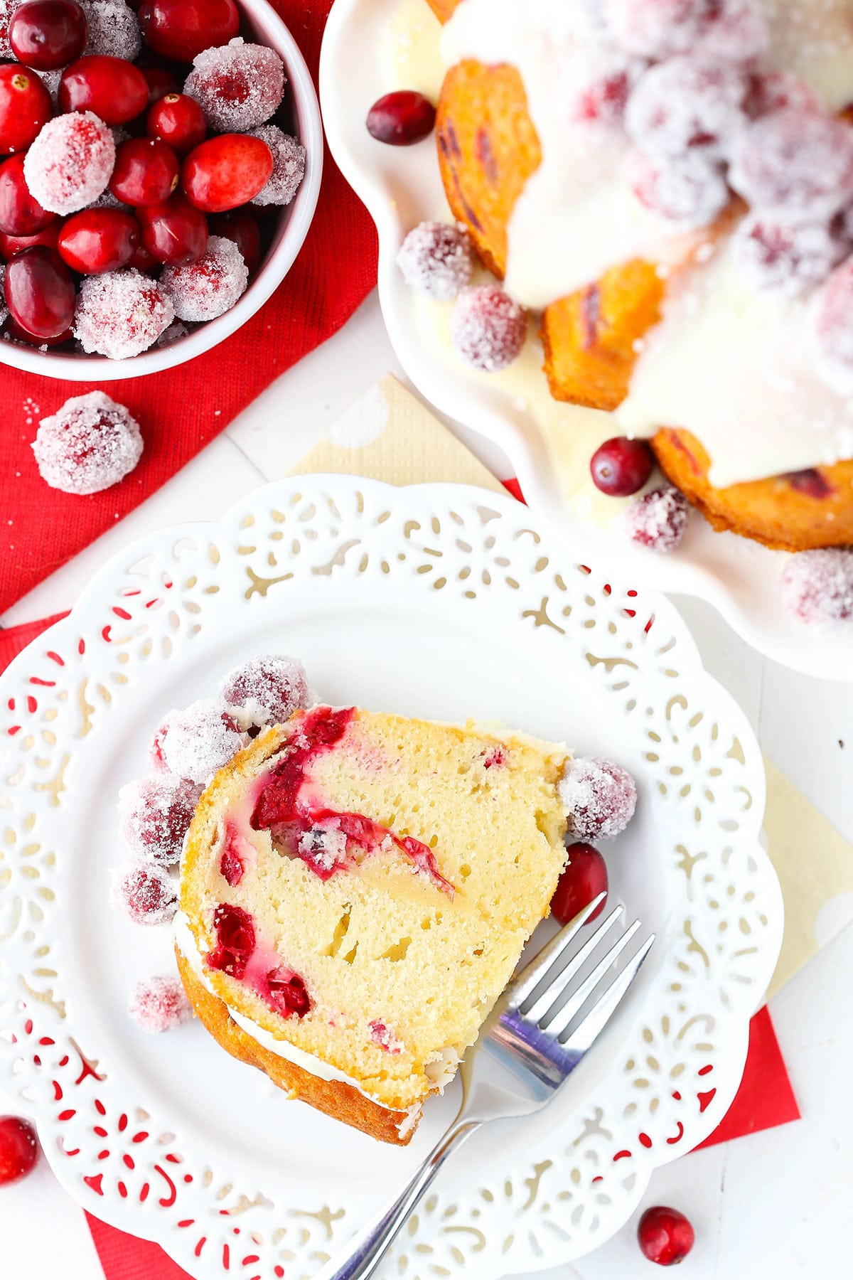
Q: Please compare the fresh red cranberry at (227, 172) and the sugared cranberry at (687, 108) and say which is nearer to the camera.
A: the sugared cranberry
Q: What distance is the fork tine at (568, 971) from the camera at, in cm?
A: about 42.6 centimetres
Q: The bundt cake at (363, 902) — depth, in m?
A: about 0.431 metres
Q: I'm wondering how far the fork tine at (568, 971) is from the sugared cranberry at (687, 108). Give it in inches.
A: about 8.1 inches
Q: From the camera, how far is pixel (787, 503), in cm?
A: about 34.3 centimetres
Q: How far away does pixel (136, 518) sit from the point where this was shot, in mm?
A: about 457 millimetres
